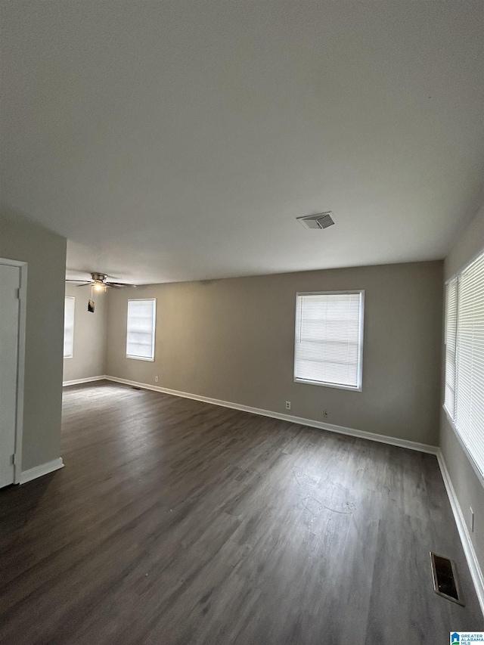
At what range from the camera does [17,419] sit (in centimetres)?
251

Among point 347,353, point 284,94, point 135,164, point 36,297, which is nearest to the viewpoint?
point 284,94

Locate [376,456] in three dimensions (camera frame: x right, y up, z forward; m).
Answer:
(1.75, -1.74, 3.29)

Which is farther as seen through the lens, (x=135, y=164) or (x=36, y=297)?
(x=36, y=297)

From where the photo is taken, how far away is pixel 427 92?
37.7 inches

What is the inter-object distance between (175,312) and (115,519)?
14.2ft

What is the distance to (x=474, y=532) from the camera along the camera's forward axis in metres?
1.76

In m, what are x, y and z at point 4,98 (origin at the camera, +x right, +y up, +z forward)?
(-0.97, 0.91, 1.03)

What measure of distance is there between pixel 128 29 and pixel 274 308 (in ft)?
13.3

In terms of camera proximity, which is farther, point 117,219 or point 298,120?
point 117,219

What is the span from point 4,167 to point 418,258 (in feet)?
13.7

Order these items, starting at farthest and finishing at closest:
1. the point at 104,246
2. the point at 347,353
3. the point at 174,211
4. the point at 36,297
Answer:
1. the point at 347,353
2. the point at 104,246
3. the point at 36,297
4. the point at 174,211

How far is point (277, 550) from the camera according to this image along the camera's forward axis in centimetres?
186

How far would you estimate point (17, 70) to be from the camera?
0.92 m

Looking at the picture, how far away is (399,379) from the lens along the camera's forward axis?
3.63 meters

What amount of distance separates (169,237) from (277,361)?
2848 millimetres

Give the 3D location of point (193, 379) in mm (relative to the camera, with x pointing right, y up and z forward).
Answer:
(-1091, -1268, 5656)

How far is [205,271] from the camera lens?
4582 millimetres

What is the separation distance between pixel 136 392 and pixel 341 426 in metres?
4.58

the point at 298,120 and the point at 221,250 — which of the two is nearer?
the point at 298,120

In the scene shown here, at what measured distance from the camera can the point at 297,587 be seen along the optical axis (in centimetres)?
159

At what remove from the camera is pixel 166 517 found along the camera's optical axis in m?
2.14

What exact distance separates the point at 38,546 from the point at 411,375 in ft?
14.1
